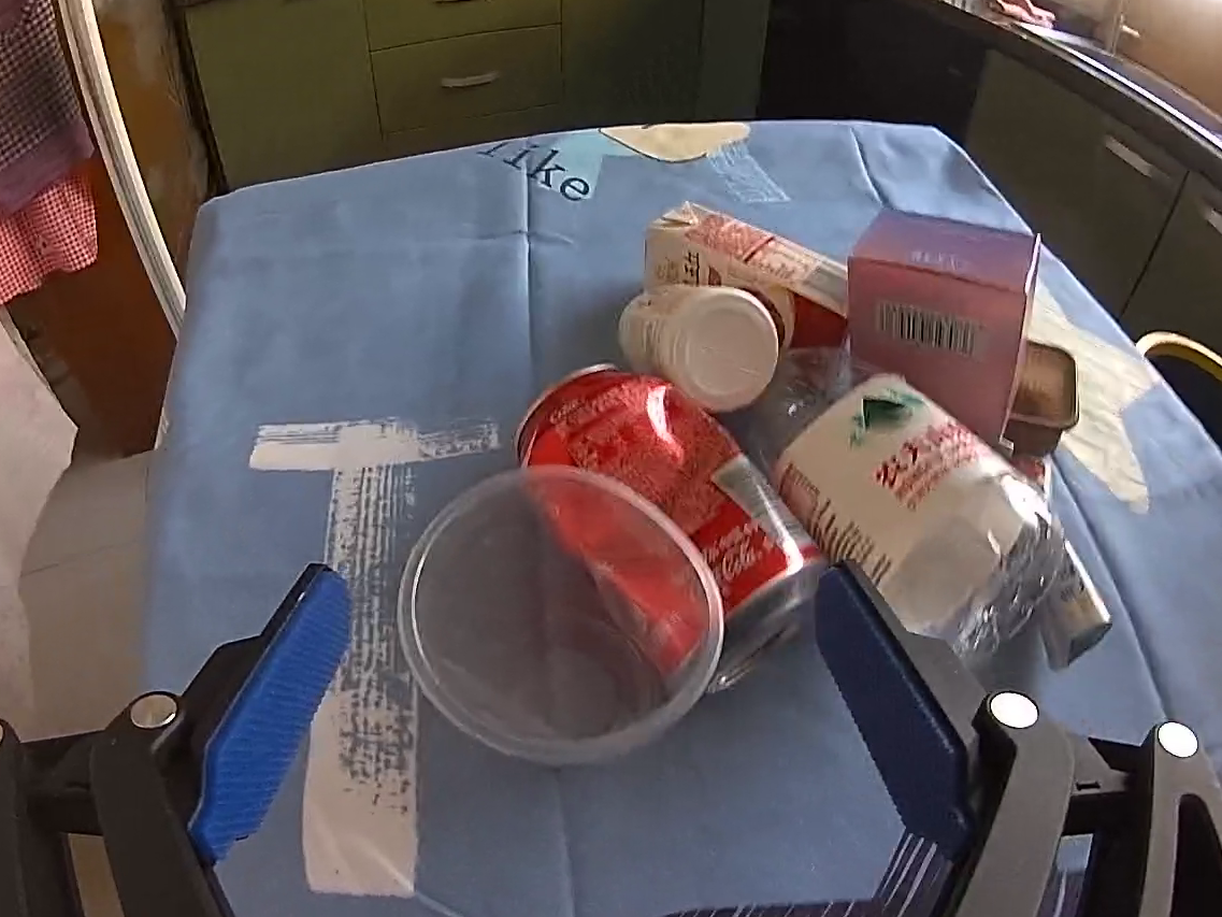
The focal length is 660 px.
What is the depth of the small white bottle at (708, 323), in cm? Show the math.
True size ≈ 4.2 cm
Edges: (675, 385), (729, 287)
Size in the image = √((729 − 675)² + (385 − 287)²) = 112 px
Depth = focal length × true size / size in the image = 660 × 4.2 / 112 = 24.8 cm
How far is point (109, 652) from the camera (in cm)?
89.2
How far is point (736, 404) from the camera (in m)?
0.249
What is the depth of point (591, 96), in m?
1.603
